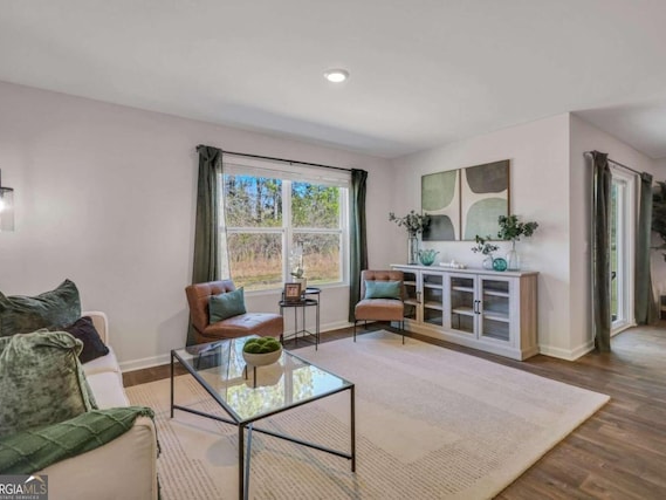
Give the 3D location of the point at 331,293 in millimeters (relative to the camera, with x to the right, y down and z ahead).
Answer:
(-8, 591, 4794)

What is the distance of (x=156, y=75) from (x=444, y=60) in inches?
84.5

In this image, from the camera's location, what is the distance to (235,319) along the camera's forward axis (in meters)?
3.42

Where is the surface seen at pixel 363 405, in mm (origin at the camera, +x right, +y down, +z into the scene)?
(228, 1147, 2584)

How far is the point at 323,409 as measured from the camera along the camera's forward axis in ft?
8.28

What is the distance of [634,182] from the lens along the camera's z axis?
15.7 feet

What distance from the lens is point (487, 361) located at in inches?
136

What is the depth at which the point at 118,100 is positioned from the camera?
3228mm

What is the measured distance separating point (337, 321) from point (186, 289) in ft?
7.01

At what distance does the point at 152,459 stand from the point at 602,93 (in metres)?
3.91

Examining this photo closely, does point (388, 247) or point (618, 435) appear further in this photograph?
point (388, 247)

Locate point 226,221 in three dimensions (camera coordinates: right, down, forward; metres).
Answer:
(-1.20, -0.32, 4.03)

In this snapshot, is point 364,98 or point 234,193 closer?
point 364,98

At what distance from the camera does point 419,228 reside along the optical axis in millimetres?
4897

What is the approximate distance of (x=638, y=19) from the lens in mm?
1939

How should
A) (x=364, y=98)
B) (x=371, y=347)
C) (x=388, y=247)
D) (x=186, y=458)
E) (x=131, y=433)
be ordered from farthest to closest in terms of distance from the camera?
1. (x=388, y=247)
2. (x=371, y=347)
3. (x=364, y=98)
4. (x=186, y=458)
5. (x=131, y=433)

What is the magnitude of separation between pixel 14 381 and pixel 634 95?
14.3ft

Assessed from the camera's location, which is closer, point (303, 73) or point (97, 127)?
point (303, 73)

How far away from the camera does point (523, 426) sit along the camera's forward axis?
2.24 metres

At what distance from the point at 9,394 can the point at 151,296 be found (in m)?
2.63

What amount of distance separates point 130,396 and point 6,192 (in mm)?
1762

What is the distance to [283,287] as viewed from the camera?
4.28m

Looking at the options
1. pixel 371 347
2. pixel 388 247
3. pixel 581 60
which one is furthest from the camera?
pixel 388 247
